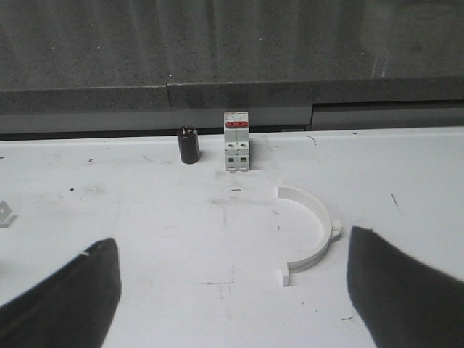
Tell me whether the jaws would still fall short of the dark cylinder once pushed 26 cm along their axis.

Yes.

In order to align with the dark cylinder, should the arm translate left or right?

Left.

